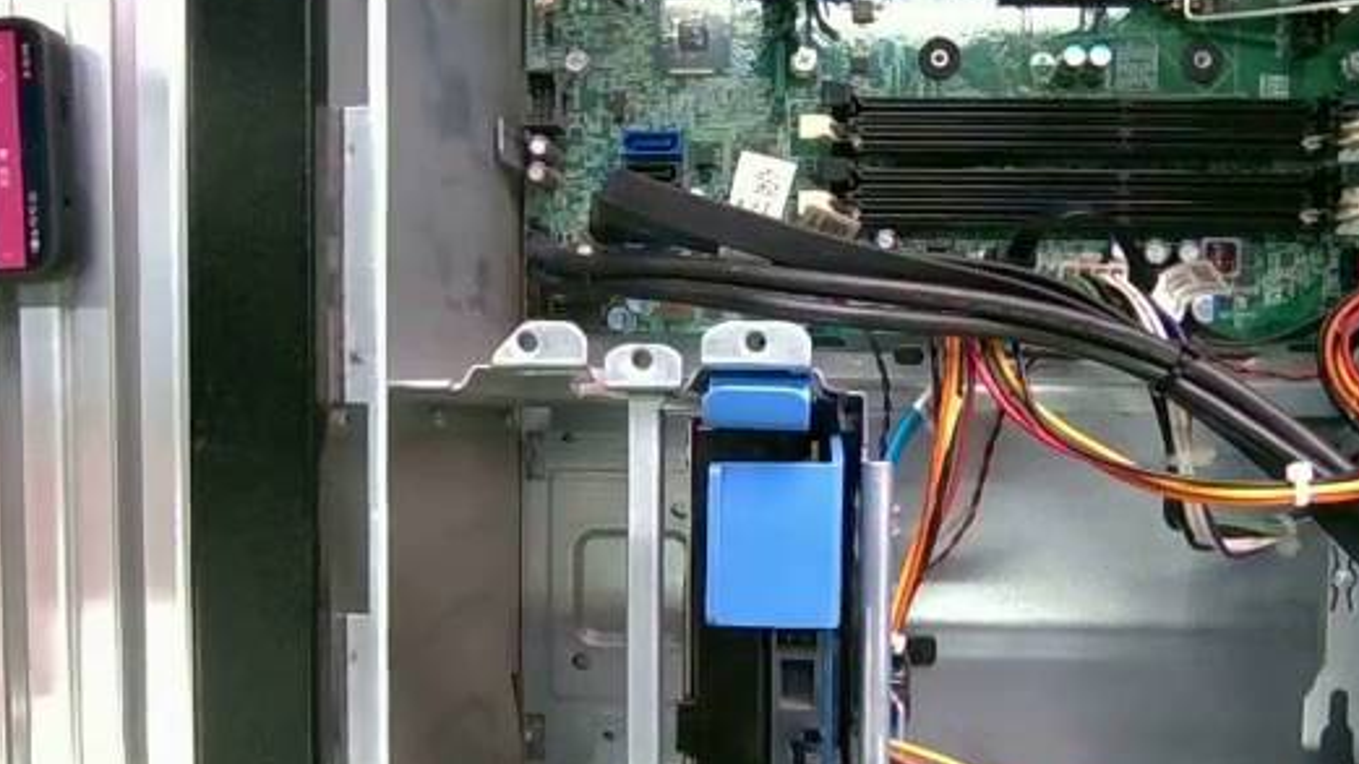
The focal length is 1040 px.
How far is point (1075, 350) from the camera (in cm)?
24.1
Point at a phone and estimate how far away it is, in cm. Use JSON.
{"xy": [6, 69], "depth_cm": 31.2}
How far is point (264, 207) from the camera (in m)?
0.148
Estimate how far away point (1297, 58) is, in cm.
29.2
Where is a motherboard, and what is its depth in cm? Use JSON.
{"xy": [922, 43], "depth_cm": 29.7}
